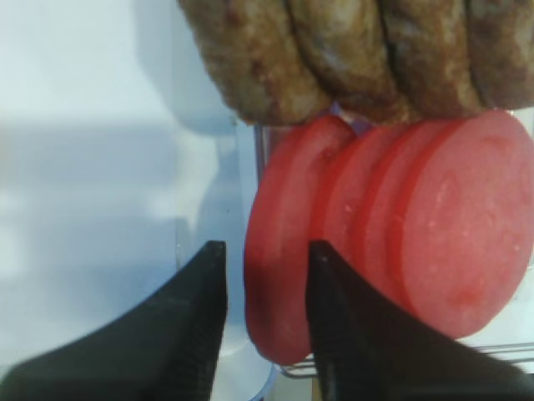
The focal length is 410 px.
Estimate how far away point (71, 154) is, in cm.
16.2
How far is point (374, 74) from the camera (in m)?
0.10
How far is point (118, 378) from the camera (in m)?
0.05
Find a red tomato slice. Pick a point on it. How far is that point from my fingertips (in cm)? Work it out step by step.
Where the fingertips would meet: pixel (267, 271), depth ≈ 12.2 cm
Red tomato slice: pixel (279, 225), depth ≈ 11.0 cm
Ahead = object depth - fingertip depth = 11.0 - 12.2 = -1.2 cm
Right of the fingertips ≈ 0.3 cm
Down from the fingertips ≈ -1.5 cm
Total distance = √(ahead² + right² + down²) = √((-1.2)² + 0.3² + (-1.5)²) = 1.9 cm
